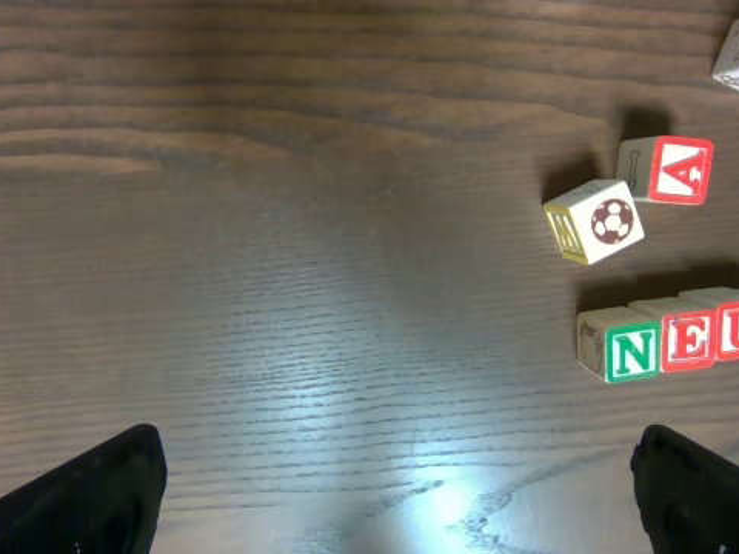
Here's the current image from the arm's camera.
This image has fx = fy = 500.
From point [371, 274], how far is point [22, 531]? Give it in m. 0.195 m.
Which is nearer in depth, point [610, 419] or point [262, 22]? Point [262, 22].
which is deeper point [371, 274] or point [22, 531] Point [371, 274].
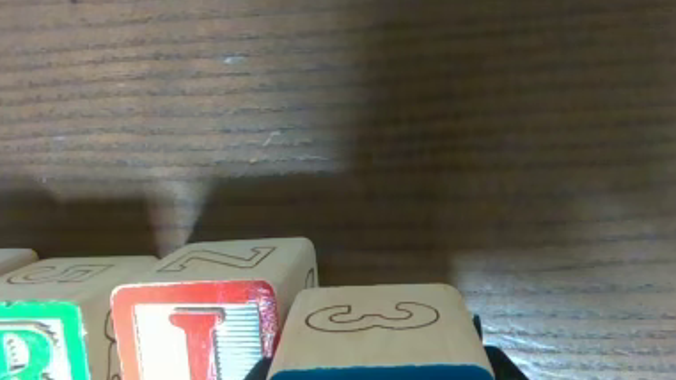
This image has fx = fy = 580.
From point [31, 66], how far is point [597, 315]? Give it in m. 0.134 m.
